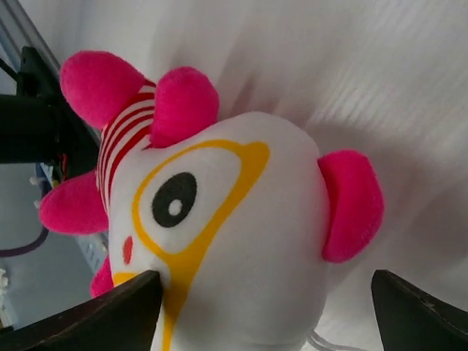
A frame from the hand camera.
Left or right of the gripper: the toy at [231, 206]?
left

